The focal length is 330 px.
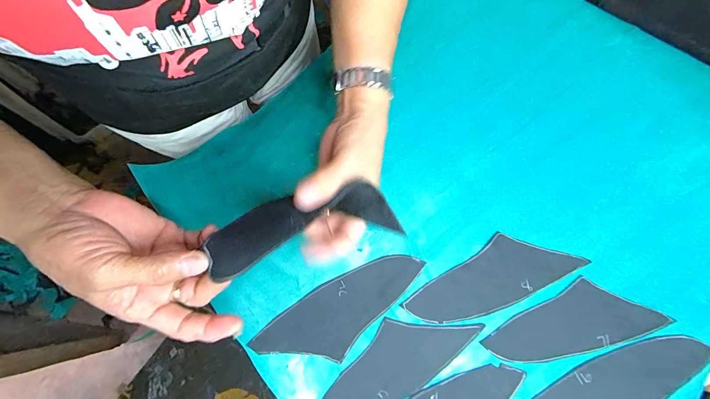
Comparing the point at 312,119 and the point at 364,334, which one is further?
the point at 312,119

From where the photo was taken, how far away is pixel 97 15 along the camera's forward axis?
0.576 feet

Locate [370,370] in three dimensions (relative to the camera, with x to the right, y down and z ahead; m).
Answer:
(0.016, 0.176, 0.338)

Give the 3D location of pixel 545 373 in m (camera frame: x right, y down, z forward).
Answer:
(0.194, 0.178, 0.335)

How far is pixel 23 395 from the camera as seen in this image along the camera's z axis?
100.1cm

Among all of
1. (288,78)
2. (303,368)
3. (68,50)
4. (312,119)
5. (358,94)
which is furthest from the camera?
(288,78)

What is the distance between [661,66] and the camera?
402 mm

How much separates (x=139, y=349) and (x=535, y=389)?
45.14 inches

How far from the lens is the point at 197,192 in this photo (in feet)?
1.304

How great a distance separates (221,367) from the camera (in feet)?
1.112

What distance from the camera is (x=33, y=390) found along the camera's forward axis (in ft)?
3.296

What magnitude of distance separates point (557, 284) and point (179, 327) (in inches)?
14.31

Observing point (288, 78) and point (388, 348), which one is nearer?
point (388, 348)

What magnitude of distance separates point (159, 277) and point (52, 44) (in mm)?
148

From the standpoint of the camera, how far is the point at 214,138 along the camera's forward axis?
438 mm

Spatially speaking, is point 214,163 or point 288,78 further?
point 288,78

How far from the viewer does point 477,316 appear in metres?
0.346

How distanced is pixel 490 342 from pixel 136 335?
1125mm

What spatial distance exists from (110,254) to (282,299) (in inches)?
6.98

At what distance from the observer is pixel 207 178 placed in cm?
40.7

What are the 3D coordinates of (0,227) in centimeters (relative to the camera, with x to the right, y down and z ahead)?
(-22.3, 1.8, 20.7)

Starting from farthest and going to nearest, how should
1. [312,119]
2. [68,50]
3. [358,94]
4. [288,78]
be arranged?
[288,78], [312,119], [358,94], [68,50]

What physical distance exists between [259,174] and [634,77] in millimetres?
477
